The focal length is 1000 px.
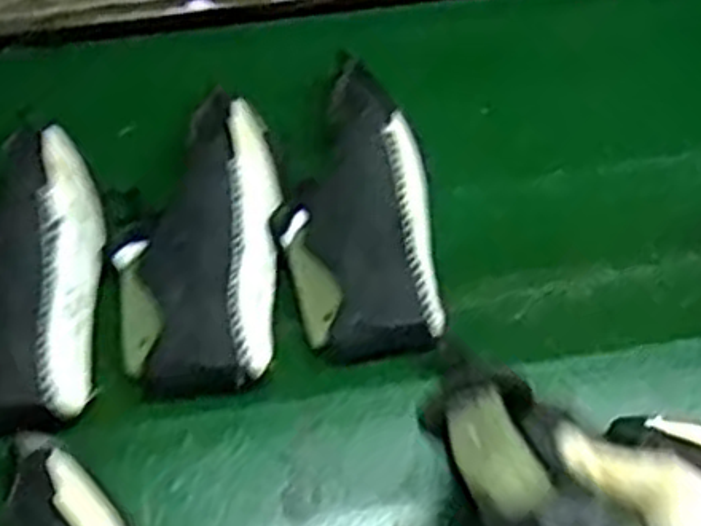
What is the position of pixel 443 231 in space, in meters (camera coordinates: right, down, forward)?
(0.086, -0.028, 0.915)

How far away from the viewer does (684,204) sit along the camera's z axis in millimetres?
896

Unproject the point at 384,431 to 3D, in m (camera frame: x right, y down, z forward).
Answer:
(0.029, 0.140, 0.826)

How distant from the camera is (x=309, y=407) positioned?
2.758ft

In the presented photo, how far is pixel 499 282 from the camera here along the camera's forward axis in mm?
894

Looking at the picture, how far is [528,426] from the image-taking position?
58.2 centimetres

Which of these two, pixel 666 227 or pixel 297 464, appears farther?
pixel 666 227

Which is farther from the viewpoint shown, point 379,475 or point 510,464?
point 379,475

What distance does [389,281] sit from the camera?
81.8cm

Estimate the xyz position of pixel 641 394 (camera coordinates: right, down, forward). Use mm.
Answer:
(247, 112, 834)

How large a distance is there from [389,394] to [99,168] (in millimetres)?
373

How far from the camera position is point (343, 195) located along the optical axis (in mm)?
871

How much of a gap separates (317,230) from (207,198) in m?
0.100

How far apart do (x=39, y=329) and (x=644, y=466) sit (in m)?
0.475

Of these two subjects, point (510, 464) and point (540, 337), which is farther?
point (540, 337)

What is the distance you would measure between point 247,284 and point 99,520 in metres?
0.214

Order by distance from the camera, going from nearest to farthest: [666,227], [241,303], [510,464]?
1. [510,464]
2. [241,303]
3. [666,227]

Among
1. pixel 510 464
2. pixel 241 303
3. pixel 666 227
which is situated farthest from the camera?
pixel 666 227

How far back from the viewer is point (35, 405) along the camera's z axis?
0.794 m

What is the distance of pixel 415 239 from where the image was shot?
0.833 meters

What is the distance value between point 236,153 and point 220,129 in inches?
0.96

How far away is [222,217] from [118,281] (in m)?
0.116

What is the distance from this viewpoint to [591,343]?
0.861 m
